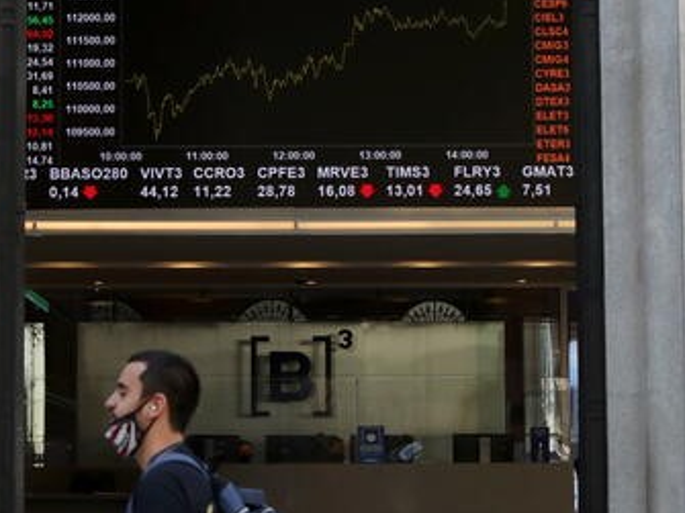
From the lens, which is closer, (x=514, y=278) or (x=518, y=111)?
(x=518, y=111)

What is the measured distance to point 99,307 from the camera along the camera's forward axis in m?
22.1

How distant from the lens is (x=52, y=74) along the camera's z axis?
571 inches

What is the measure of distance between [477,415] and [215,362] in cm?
273

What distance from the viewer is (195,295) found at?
22019 millimetres

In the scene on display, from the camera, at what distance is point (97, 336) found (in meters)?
22.0

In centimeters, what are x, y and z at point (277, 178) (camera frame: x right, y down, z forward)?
(-44, -53, 1479)

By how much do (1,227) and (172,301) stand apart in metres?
10.3

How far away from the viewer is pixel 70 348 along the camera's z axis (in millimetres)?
21850

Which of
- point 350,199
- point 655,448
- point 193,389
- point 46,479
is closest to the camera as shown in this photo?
point 193,389

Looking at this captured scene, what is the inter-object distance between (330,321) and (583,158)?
10.4m

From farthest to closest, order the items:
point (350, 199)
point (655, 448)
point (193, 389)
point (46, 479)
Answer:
point (46, 479), point (350, 199), point (655, 448), point (193, 389)

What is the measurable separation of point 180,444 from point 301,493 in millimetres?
11878

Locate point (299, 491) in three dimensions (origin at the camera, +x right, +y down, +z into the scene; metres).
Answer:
(-0.36, 1.96, 18.23)

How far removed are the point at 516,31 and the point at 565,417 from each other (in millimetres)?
6625

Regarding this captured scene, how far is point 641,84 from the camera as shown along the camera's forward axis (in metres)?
11.3

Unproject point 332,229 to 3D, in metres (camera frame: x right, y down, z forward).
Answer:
(-0.08, -0.22, 17.91)

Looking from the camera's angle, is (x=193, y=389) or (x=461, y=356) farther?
(x=461, y=356)

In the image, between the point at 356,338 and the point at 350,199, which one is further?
the point at 356,338

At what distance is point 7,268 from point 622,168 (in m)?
3.32

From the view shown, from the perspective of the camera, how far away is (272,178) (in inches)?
582

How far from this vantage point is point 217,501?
20.4 feet

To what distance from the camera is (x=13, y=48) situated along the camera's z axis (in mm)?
11857
